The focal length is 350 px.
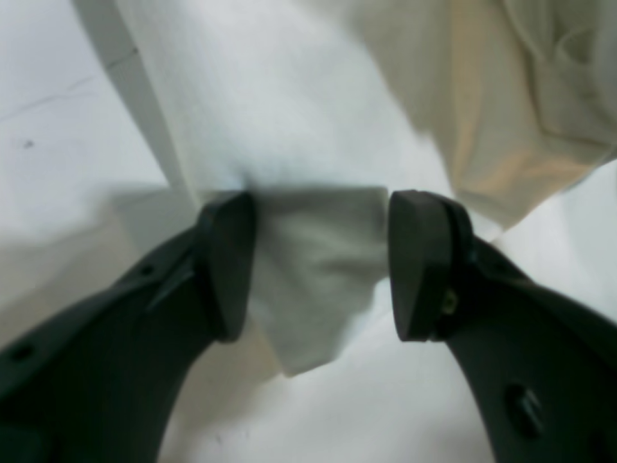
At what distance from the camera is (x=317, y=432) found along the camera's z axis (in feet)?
0.439

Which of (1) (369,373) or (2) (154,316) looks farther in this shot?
(1) (369,373)

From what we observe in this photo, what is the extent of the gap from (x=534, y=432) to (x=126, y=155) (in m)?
0.123

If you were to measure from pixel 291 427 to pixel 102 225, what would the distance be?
9.6 centimetres

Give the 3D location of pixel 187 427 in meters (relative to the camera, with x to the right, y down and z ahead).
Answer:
(-0.041, 0.067, 0.120)

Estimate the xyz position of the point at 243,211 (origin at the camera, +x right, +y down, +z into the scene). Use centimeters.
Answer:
(-1.9, -0.6, 10.4)

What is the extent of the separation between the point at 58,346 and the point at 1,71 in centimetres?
8.4

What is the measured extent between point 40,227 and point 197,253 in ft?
0.174

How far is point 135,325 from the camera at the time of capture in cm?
7.1

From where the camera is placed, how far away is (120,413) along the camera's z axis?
0.068 metres

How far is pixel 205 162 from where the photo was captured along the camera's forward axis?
10.7 centimetres

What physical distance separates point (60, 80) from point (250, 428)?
12.6 cm

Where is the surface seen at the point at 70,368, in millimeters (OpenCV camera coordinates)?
(-38, 22, 58)

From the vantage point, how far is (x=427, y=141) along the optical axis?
0.127m

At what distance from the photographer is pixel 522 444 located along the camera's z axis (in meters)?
0.066

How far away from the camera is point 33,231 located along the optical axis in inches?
4.02

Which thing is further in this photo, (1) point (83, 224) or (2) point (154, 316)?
(1) point (83, 224)

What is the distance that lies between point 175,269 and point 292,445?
90 millimetres

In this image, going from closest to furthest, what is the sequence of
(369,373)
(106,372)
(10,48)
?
(106,372) < (10,48) < (369,373)

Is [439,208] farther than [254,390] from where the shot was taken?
No

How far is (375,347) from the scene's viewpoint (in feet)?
0.457

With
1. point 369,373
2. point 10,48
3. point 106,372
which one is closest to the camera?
point 106,372

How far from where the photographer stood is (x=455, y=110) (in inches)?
5.07
